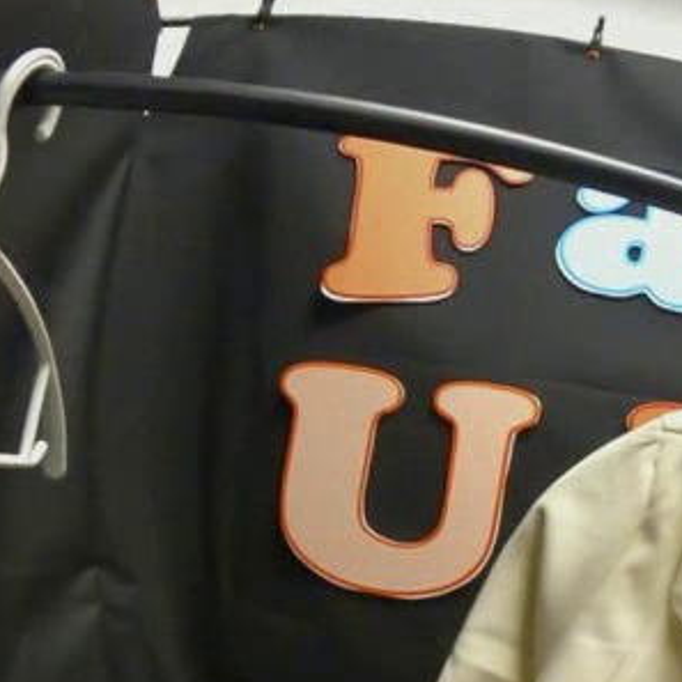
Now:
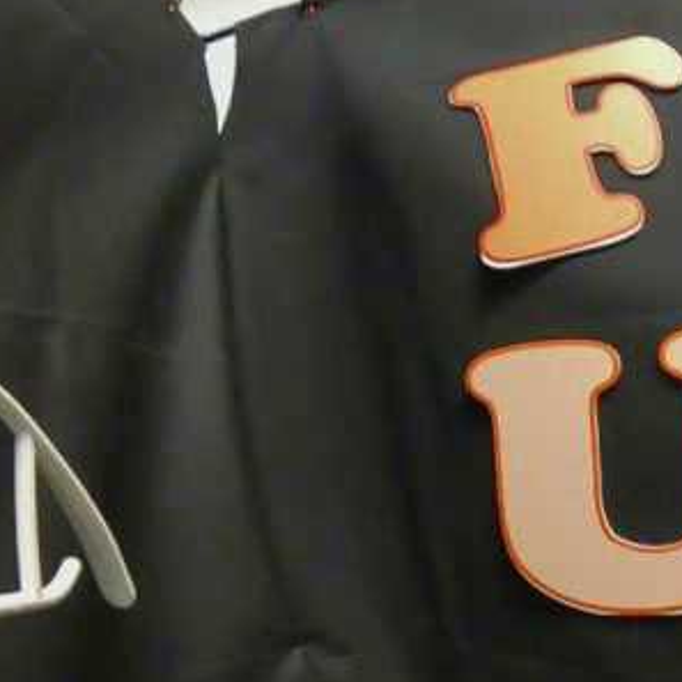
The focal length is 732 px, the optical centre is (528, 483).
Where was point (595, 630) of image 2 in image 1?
[335, 599]
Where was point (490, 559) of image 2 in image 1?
[264, 526]
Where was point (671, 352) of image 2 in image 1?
[444, 396]
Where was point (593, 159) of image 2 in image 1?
[433, 228]
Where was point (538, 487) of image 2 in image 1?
[315, 478]
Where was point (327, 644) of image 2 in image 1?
[117, 570]
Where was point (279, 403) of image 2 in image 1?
[127, 366]
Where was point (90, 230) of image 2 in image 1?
[32, 193]
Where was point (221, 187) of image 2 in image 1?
[131, 164]
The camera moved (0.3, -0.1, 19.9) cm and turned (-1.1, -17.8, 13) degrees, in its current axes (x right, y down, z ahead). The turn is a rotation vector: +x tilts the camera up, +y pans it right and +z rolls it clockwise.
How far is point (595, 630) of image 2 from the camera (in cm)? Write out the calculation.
In image 1: (335, 599)
Lens distortion: too large to triangulate
Depth ≈ 69.7 cm
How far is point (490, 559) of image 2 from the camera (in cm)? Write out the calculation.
In image 1: (264, 526)
Lens distortion: too large to triangulate
Depth ≈ 73.7 cm
